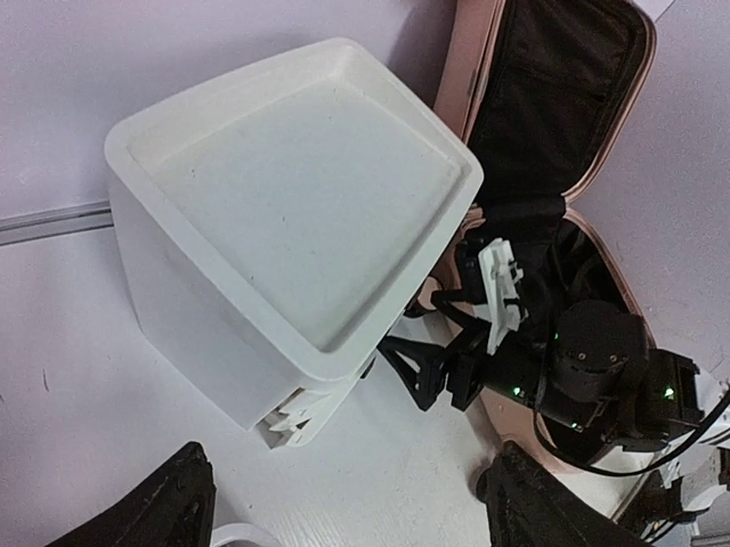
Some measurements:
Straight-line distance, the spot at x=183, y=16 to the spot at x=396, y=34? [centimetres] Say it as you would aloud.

twenty-seven centimetres

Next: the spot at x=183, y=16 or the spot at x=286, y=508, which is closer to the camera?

the spot at x=183, y=16

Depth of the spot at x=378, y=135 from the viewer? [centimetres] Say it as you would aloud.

thirty-three centimetres

